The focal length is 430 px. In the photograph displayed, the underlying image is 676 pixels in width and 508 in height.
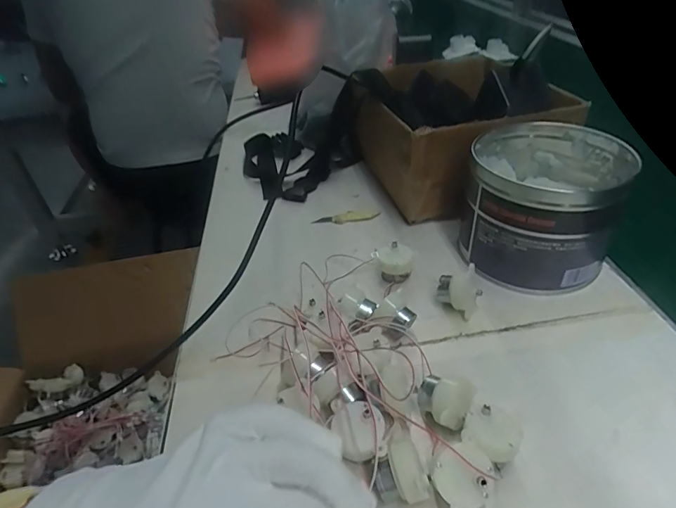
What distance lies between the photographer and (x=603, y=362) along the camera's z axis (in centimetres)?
31.0

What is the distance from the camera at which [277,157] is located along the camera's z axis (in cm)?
59.0

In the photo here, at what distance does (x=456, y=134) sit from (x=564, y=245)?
0.141 metres

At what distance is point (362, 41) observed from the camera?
50.4 centimetres

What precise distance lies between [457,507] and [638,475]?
113 millimetres

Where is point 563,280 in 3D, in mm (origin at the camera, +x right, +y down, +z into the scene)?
(189, 22, 357)

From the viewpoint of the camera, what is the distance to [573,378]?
0.988ft

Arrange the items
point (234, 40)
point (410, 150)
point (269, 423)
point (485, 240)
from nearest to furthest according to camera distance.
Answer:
point (269, 423), point (485, 240), point (410, 150), point (234, 40)

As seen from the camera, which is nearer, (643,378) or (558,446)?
(558,446)

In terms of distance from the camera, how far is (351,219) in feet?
1.547

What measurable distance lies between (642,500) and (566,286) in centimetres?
16.8

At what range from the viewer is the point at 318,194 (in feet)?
1.705

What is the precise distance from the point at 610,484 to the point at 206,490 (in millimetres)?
224

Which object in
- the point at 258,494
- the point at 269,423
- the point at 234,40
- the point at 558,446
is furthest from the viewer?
the point at 234,40

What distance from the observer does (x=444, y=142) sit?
0.400 metres

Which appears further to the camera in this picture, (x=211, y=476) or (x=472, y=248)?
(x=472, y=248)

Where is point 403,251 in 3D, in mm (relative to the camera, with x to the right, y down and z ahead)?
(59, -2, 385)

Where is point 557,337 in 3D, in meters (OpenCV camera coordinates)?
(0.171, 0.065, 0.331)

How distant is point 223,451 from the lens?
7.46 inches

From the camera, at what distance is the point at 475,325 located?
1.125ft

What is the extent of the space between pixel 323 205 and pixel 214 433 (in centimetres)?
32.9

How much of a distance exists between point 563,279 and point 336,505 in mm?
268
